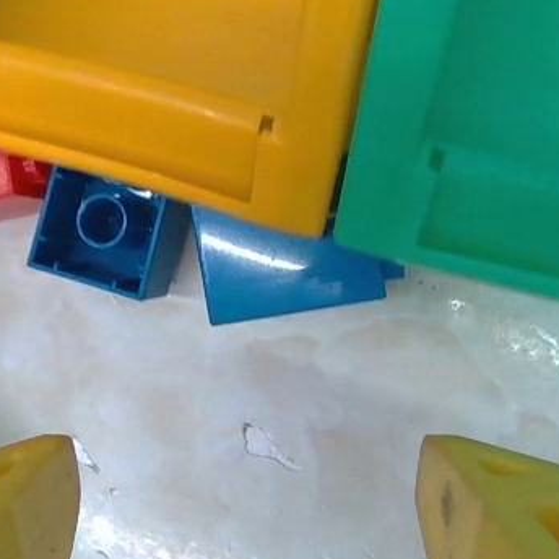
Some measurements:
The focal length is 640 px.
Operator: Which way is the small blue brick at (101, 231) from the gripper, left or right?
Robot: Left
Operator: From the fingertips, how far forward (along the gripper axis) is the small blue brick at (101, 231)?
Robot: 3.0 in
